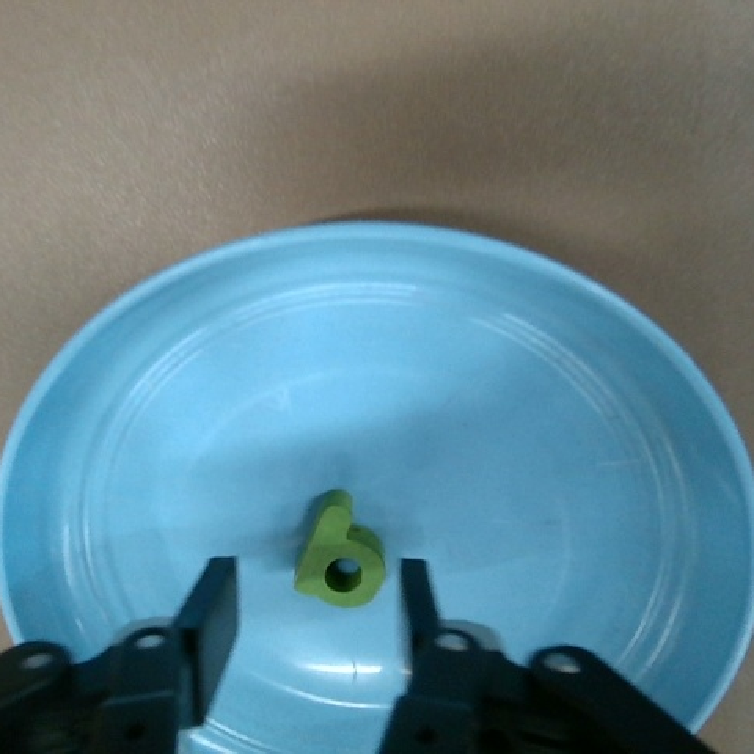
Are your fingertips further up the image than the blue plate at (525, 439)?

no

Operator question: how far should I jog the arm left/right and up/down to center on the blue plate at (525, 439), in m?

0.056 m right, 0.047 m up

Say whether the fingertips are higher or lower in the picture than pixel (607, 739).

higher

